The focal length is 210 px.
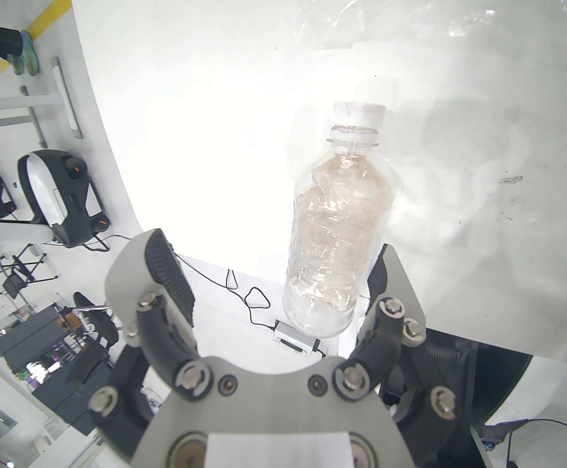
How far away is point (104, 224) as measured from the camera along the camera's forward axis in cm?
163.8

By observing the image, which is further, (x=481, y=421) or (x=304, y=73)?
(x=481, y=421)

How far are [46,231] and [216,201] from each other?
1932 millimetres

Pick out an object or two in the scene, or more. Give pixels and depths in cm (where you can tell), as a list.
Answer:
- white counter (199, 133): 21.5 cm
- clear bottle (336, 231)

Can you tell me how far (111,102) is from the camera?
0.815 feet

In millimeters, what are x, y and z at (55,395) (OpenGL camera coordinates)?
(-3727, -2680, -3136)

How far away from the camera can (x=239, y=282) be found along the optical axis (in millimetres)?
1261

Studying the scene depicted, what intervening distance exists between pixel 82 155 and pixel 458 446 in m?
2.341

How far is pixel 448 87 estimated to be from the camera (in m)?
0.122

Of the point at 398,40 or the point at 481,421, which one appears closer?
the point at 398,40

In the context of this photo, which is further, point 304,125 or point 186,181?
point 186,181

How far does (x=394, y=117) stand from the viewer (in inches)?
5.58

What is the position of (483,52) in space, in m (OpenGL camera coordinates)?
(0.120, 0.106, -0.106)

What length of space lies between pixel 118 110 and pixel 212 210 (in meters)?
0.172

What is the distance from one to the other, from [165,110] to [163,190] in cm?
10.2

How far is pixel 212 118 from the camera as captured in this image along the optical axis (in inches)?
7.93

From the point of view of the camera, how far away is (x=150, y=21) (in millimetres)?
180

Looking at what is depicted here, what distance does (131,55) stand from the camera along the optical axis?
0.675 ft
